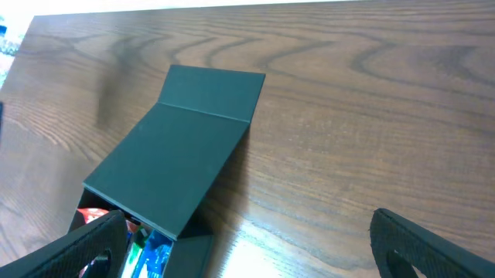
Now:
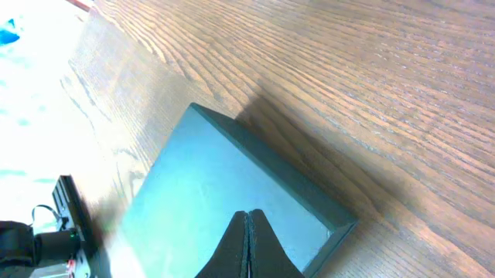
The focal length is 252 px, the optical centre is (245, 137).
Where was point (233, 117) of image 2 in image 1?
hidden
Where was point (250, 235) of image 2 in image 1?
on the gripper
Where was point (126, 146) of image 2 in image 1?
[38, 234]
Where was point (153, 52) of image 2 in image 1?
[58, 143]
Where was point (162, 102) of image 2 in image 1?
[70, 185]
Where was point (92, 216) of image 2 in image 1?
out of view
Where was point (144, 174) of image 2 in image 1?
hidden
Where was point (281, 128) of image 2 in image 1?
hidden
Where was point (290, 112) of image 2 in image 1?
hidden
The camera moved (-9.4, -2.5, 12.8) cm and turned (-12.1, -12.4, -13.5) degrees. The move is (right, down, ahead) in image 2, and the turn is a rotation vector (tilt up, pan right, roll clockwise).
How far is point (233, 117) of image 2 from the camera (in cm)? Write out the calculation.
Match in image 1: hidden, so can't triangulate
Estimated depth: about 35.8 cm
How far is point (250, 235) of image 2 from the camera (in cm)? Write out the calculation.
Match in image 1: it moves with the camera, so can't triangulate
Estimated depth: about 7.5 cm
